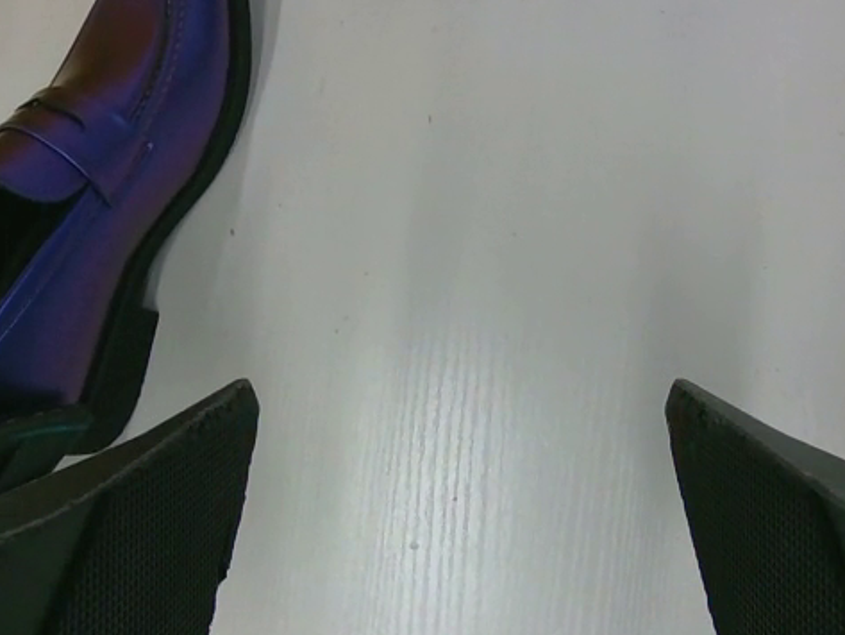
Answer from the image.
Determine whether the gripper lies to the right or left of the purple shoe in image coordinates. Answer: Right.
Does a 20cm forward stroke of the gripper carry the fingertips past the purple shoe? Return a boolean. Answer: True
